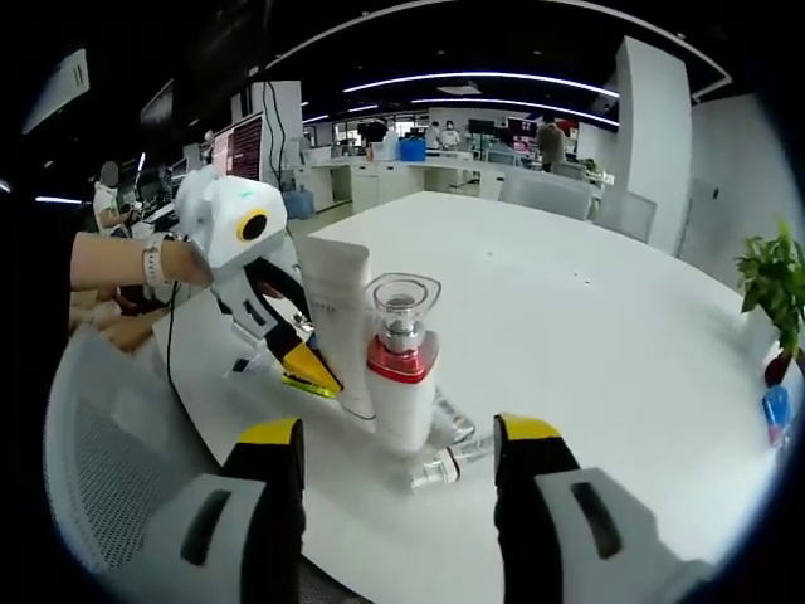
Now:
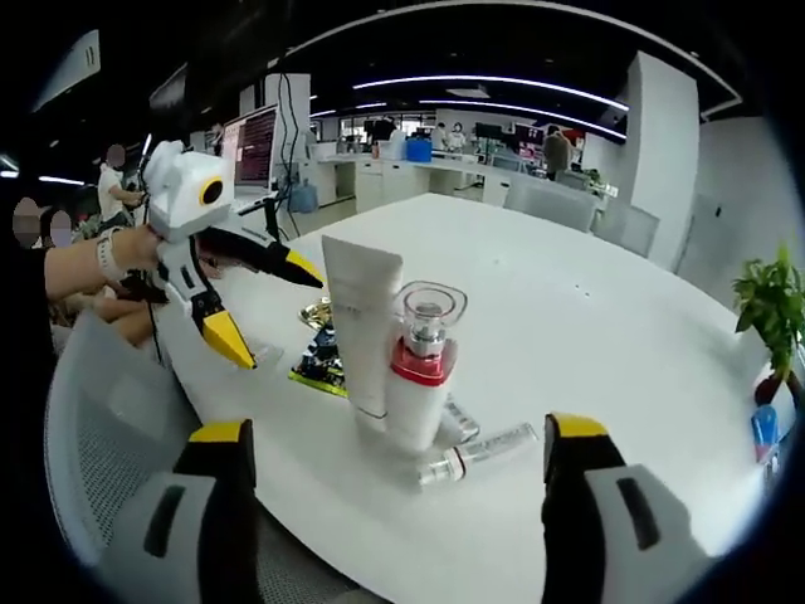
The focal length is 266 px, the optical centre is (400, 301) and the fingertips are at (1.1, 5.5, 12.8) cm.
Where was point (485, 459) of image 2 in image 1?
[480, 458]
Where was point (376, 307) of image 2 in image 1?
[349, 303]
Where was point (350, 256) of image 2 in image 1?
[323, 252]
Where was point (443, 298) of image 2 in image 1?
[415, 289]
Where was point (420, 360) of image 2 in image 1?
[397, 356]
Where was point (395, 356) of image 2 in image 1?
[371, 353]
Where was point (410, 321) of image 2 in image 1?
[382, 315]
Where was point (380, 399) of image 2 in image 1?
[366, 400]
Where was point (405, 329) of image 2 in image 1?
[378, 323]
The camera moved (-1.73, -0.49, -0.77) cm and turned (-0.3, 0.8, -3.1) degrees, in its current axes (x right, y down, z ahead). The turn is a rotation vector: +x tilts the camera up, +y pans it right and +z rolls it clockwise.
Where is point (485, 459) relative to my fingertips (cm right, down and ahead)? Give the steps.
Match in image 1: (480, 458)
Lens distortion: too large to triangulate
Estimated depth ≈ 18.9 cm
Right of the camera ≈ 7.2 cm
Down from the camera ≈ 13.5 cm
Offset = (right, down, depth) - fingertips = (7.2, 13.5, 18.9) - (1.1, 5.5, 12.8) = (6.1, 8.0, 6.1) cm
Between the fingers? no
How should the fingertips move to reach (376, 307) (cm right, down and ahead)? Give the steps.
Match in image 1: (349, 303)
Lens distortion: small
Without the rotation = (349, 303) rotated by (0.3, -0.8, 3.1) degrees = (345, 299)
Disparity in x = 345 - 376 = -31 px
Pixels from centre = 345 - 400 = -55 px
Depth = (focal length * move right - pixels from centre * move ahead) / disparity = (266 * (-1.73) - (-55) * (-0.77)) / (-31) = (-460.18 - 42.35) / (-31) = -502.53 / (-31) = 16.2 cm
Right of the camera = (x - centre x) * depth / focal length = (376 - 400) * 16.2 / 266 = -1.5 cm
Down from the camera = (y - centre y) * depth / focal length = (307 - 301) * 16.2 / 266 = 0.4 cm
Offset = (right, down, depth) - fingertips = (-1.5, 0.4, 16.2) - (1.1, 5.5, 12.8) = (-2.6, -5.1, 3.4) cm
Between the fingers? no
